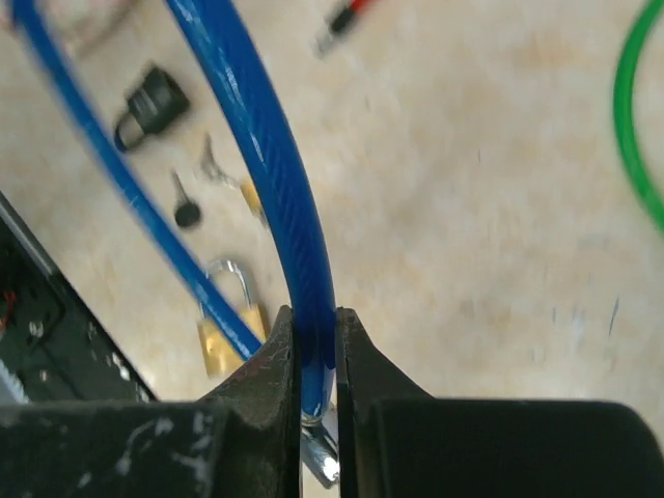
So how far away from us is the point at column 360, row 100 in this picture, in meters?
0.391 m

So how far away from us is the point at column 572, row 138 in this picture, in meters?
0.333 m

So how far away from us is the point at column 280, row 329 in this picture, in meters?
0.115 m

